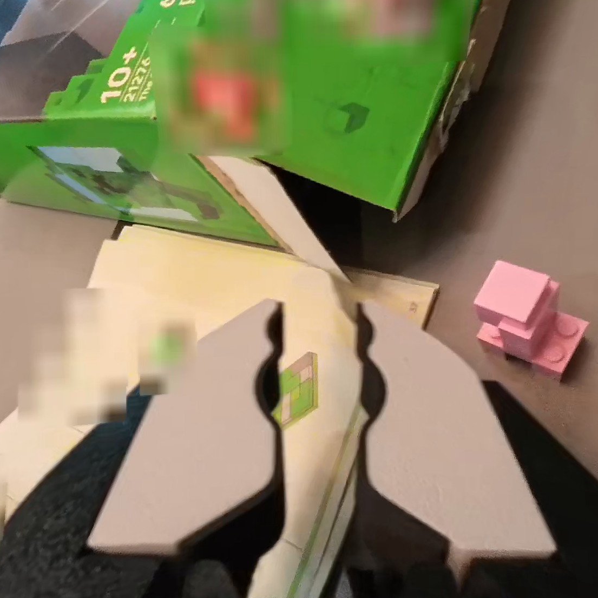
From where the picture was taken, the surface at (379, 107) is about 0.13 meters away.
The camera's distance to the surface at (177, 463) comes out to 0.07 meters.
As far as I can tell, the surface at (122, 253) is 0.24 meters from the camera.
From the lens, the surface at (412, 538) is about 0.06 meters away.
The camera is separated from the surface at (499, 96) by 0.17 meters.
